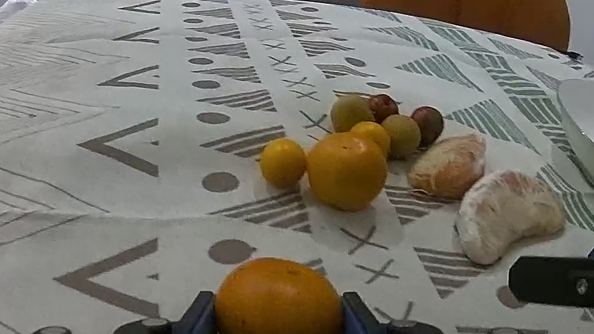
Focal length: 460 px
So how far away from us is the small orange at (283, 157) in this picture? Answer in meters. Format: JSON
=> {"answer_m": 0.226}
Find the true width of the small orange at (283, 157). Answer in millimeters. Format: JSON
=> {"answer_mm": 23}
